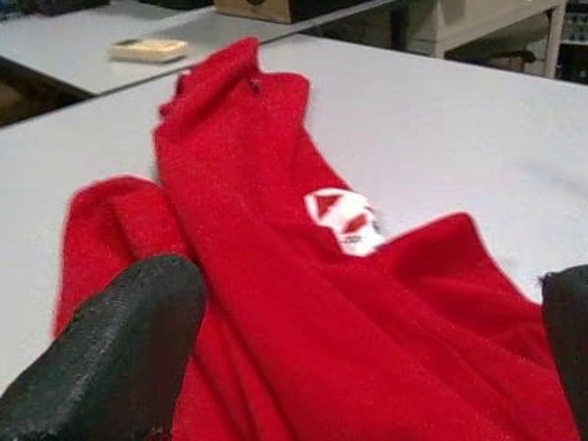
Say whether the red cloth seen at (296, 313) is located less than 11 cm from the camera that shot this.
nope
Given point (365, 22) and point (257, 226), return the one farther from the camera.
point (365, 22)
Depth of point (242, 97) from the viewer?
53.5 cm
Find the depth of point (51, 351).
6.9 cm
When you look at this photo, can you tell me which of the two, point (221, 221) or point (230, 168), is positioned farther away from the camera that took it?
point (230, 168)
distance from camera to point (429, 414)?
17.3 cm
